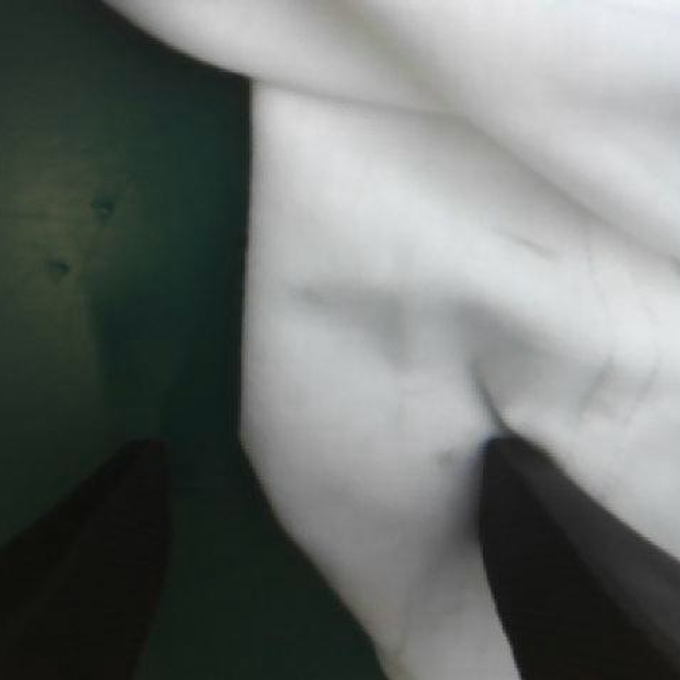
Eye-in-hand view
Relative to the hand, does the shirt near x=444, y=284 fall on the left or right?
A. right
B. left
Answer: A
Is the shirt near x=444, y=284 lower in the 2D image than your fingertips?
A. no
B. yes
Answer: A
